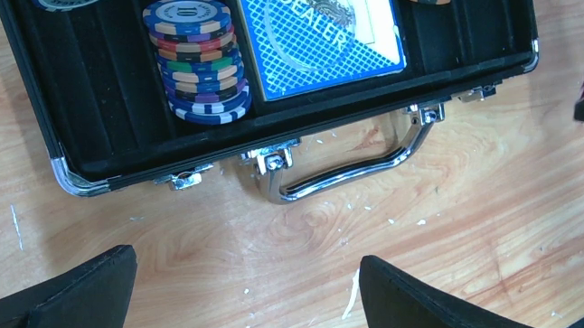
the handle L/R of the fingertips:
Right
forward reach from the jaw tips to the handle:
0.06 metres
